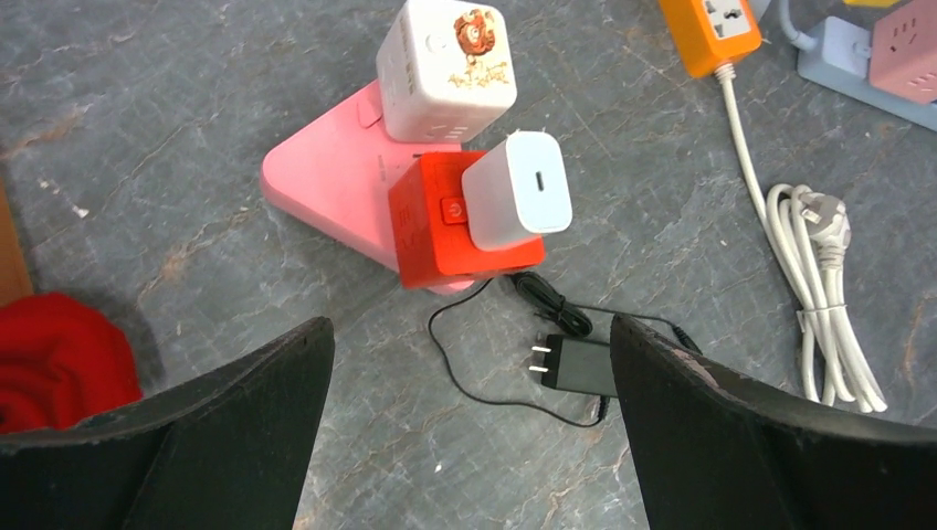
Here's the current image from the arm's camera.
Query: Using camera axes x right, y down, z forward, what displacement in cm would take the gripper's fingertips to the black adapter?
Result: (6.4, 4.7, 15.1)
